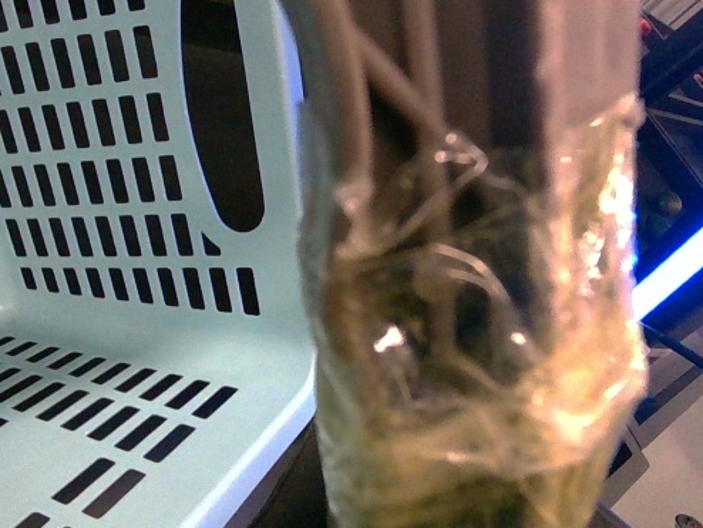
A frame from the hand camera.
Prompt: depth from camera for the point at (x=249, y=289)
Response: 0.269 m.

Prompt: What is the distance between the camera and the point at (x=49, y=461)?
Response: 0.226 m, roughly.

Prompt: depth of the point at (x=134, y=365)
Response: Maybe 0.274 m.

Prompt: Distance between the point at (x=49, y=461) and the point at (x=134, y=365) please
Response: It comes to 0.060 m.

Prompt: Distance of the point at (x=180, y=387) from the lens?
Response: Roughly 0.255 m from the viewpoint.

